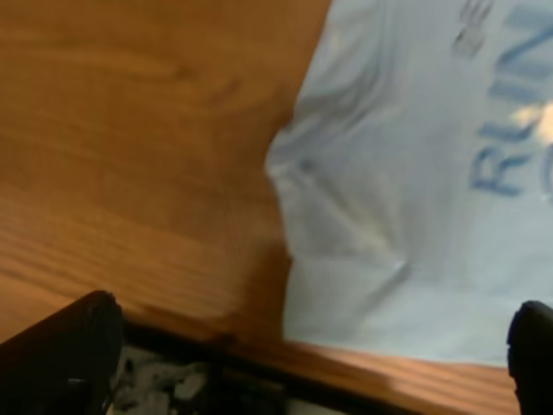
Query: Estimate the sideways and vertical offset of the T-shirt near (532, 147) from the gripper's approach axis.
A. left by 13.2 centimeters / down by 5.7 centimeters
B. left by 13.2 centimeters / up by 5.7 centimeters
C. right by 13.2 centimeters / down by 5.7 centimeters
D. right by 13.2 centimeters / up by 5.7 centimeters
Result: C. right by 13.2 centimeters / down by 5.7 centimeters
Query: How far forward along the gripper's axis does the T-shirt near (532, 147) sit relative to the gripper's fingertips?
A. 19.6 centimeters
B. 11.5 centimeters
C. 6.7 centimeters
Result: A. 19.6 centimeters
